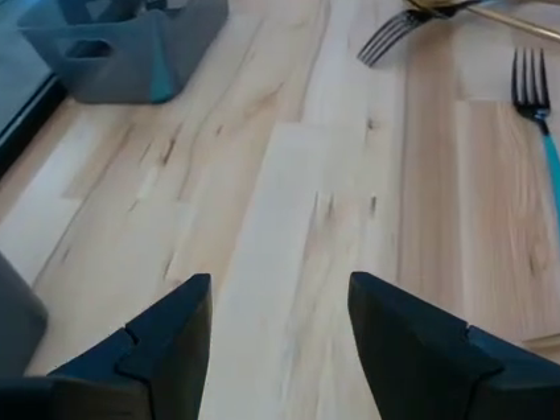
I want to know how far the turquoise fork near (554, 175) is from the camera. A rough figure will do. Roughly 270 mm.
How far is the turquoise fork near (554, 175) from the spot at pixel (439, 140)? A rough figure will do. Roughly 69 mm.
Which is nearer to us in this shot, the spot at pixel (0, 17) or the spot at pixel (120, 1)? The spot at pixel (120, 1).
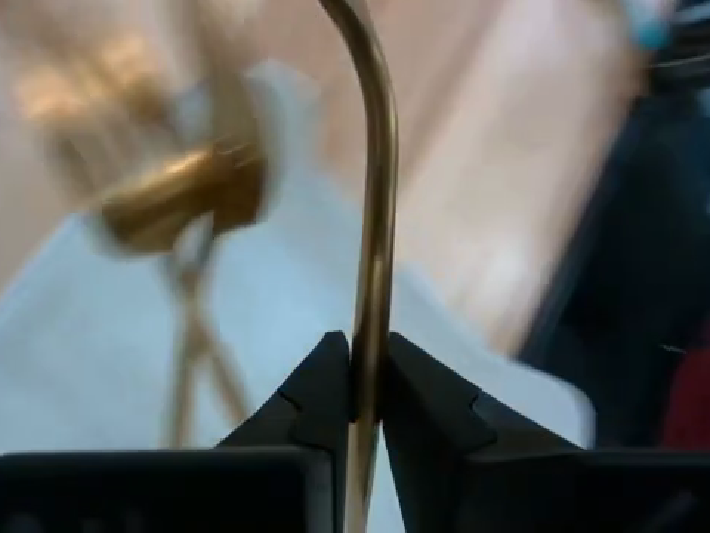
I want to know how far the spot at pixel (43, 212) is from the camera. A rough figure will do. Roughly 153 mm.
How far is the spot at pixel (567, 138) from the spot at pixel (667, 227)? A rough figure will do. Roughly 144 mm.
Which is nearer to us in this shot, the spot at pixel (43, 301) or the spot at pixel (567, 138)? The spot at pixel (43, 301).
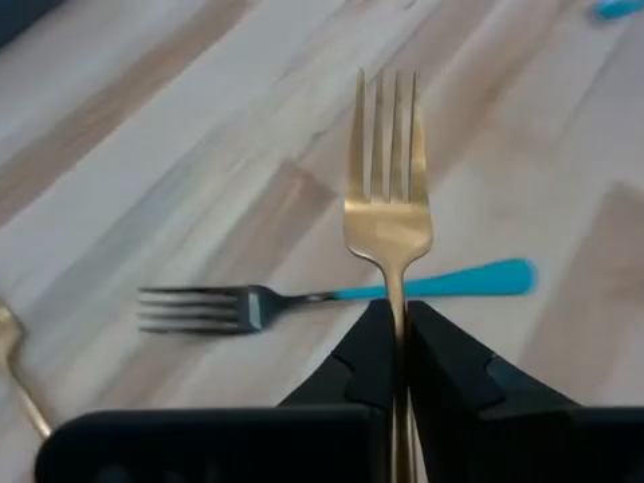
I want to know how far the turquoise-handled fork near (329, 293) is from the camera. A rough figure will do. Roughly 235 mm.
How far is the spot at pixel (223, 341) from the spot at pixel (458, 301)? A rough figure will do. Roughly 126 mm.
Which is nearer to us in this shot, the spot at pixel (219, 396) or the spot at pixel (329, 185)? The spot at pixel (219, 396).
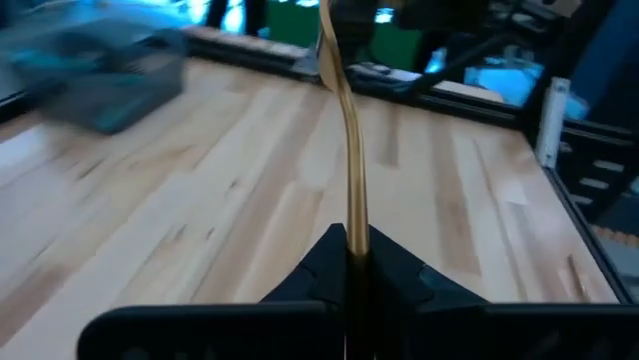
I want to know how far the spot at pixel (536, 246) is from the camera. A rough figure will do. Roughly 365 mm.
How far is the spot at pixel (609, 141) from the spot at pixel (536, 246)? A rough figure will do. Roughly 366 mm.
Which is nearer to us in this shot, the spot at pixel (89, 100) or the spot at pixel (609, 141)? The spot at pixel (89, 100).
